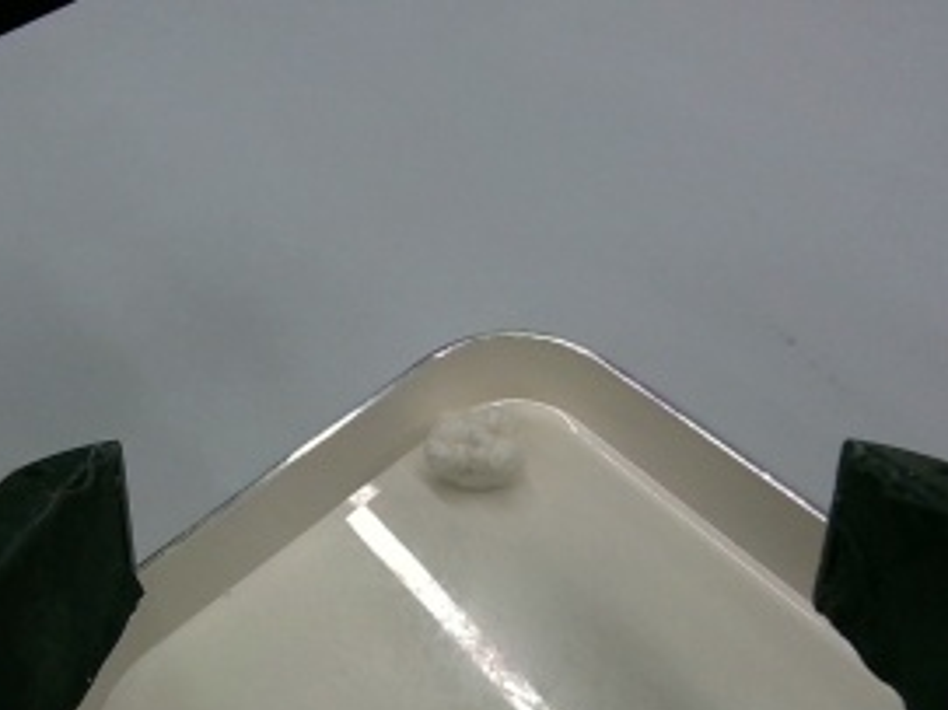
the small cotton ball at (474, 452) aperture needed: 21 mm.
